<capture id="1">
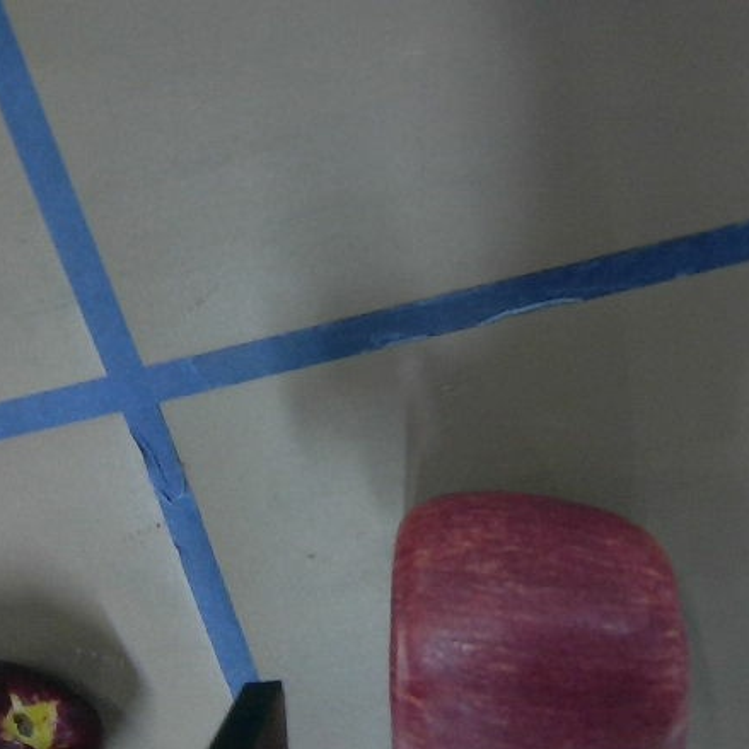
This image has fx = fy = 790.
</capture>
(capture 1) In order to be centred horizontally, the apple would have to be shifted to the left.
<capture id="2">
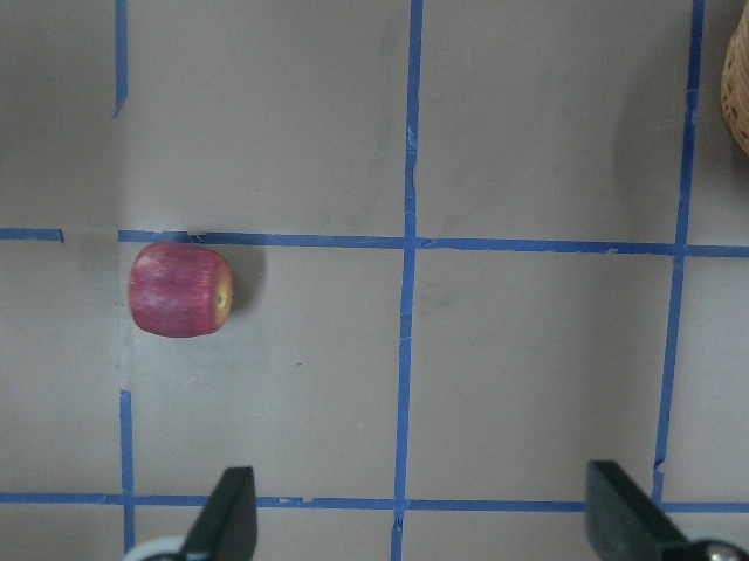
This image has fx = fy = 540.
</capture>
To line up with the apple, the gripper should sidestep left.
